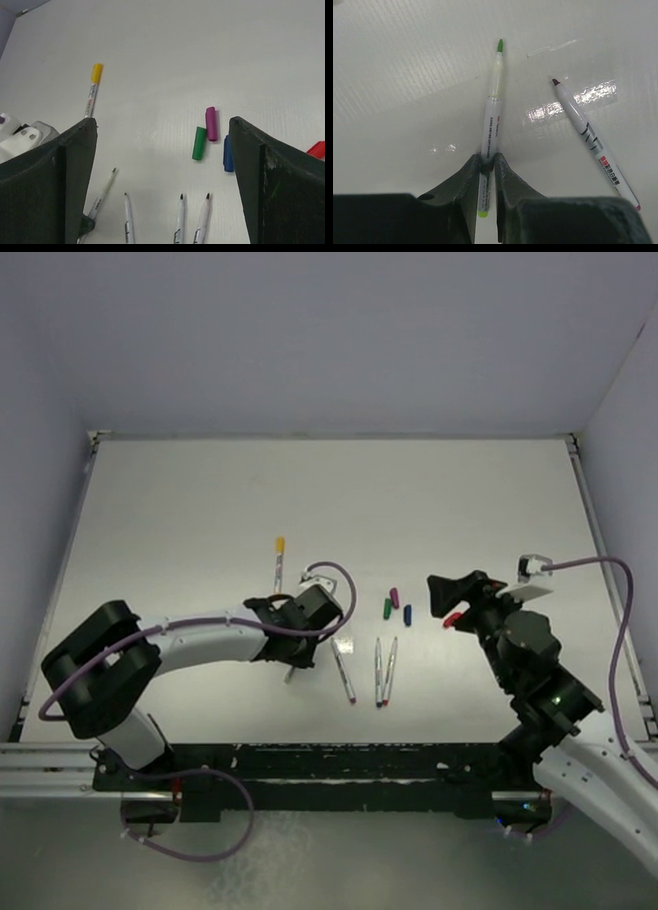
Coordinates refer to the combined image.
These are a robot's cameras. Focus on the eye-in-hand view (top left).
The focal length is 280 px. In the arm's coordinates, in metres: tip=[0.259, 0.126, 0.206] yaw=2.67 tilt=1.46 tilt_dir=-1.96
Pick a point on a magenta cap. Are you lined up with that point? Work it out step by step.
Magenta cap: pixel (211, 123)
Where the gripper would land, going straight down: (268, 188)
Error right in the image ≈ -0.051 m
Error up in the image ≈ 0.082 m
Image right, in the arm's axes = (cos(yaw), sin(yaw)) = (cos(2.67), sin(2.67)) = (-0.891, 0.454)
Image up, in the arm's axes = (-sin(yaw), cos(yaw)) = (-0.454, -0.891)
Move = error right · image right + error up · image up = -0.051 · (-0.891, 0.454) + 0.082 · (-0.454, -0.891) = (0.008, -0.096) m
New position = tip + move = (0.259, 0.126) + (0.008, -0.096) = (0.267, 0.030) m
Length of the move = √(0.008² + (-0.096)²) = 0.096 m
Lined up (within 0.02 m)? 0.096 ≥ 0.02, so no
